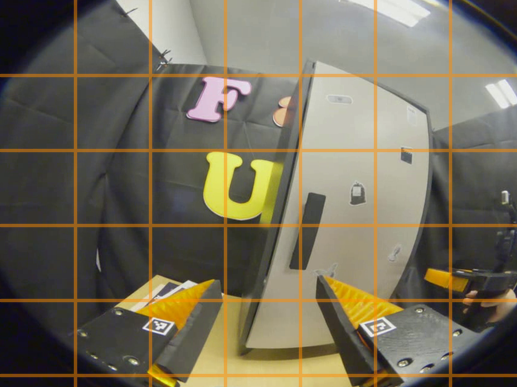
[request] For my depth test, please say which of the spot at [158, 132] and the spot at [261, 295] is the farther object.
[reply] the spot at [158, 132]
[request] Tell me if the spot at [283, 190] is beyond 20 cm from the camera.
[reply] yes
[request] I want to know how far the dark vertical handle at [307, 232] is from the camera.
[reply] 34.8 cm
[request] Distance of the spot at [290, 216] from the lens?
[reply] 35.8 cm
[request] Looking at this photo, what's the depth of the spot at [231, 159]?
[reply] 88.6 cm
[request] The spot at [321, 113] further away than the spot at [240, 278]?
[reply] no
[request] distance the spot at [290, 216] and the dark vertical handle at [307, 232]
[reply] 4.7 cm
